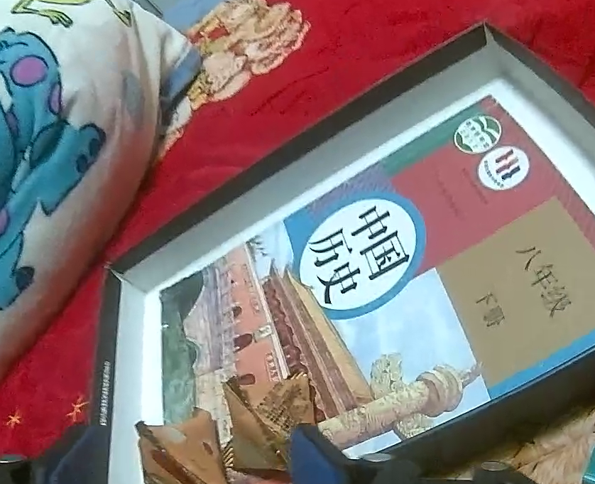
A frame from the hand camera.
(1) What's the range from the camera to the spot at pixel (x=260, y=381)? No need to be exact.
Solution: 28 cm
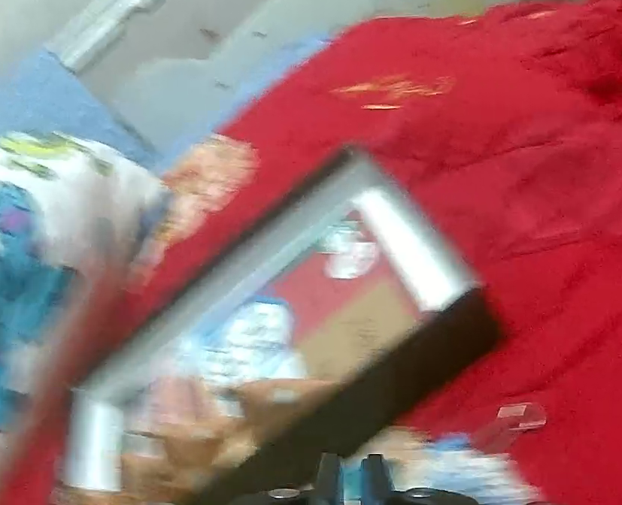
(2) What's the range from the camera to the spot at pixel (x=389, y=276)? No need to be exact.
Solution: 33 cm
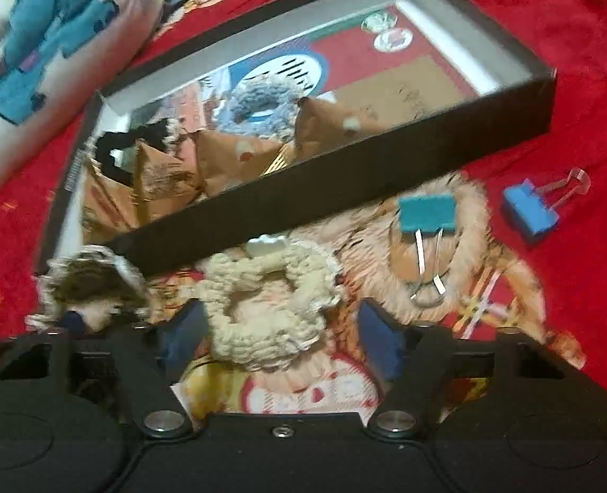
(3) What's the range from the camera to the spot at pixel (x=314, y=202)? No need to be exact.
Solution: 19 cm
